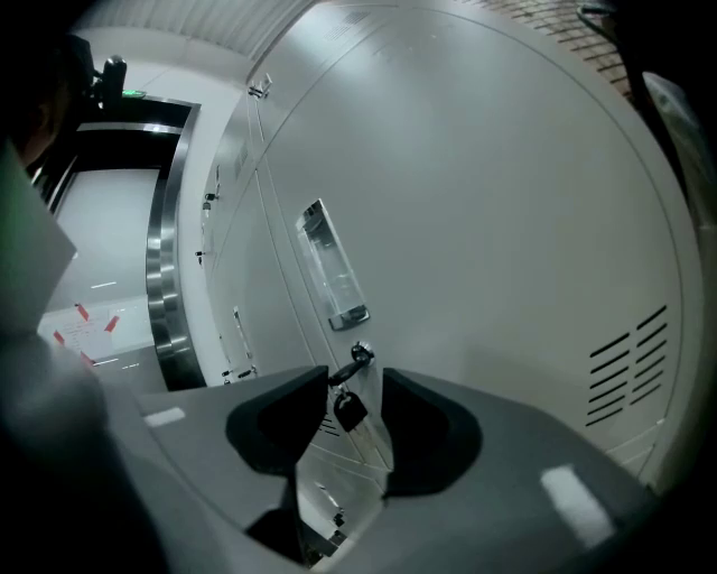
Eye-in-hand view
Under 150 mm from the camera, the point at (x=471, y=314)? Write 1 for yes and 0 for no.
1
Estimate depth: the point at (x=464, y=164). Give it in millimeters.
The camera is 69 mm from the point at (x=464, y=164).
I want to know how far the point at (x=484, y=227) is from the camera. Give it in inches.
Roughly 2.7 in from the viewpoint.
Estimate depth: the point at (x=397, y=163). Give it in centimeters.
Depth: 8.9 cm.
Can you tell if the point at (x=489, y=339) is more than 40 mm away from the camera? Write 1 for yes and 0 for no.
1
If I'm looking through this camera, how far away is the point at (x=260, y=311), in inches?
Close to 8.7 in.
